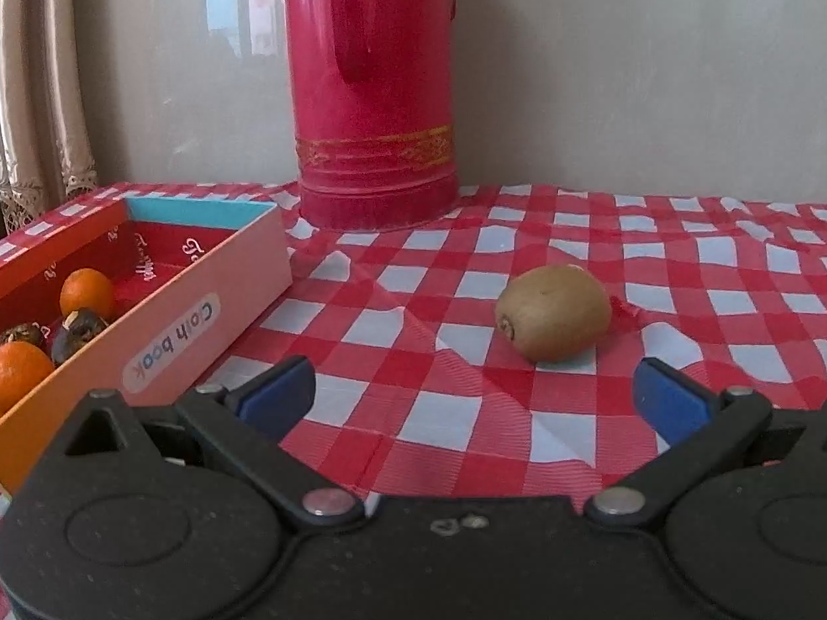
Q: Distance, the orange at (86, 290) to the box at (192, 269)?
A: The distance of the orange at (86, 290) from the box at (192, 269) is about 11.5 centimetres.
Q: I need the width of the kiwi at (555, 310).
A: Side to side, the width of the kiwi at (555, 310) is about 5.2 centimetres.
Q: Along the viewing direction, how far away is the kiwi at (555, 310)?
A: From the look of it, the kiwi at (555, 310) is 22.4 centimetres from the camera.
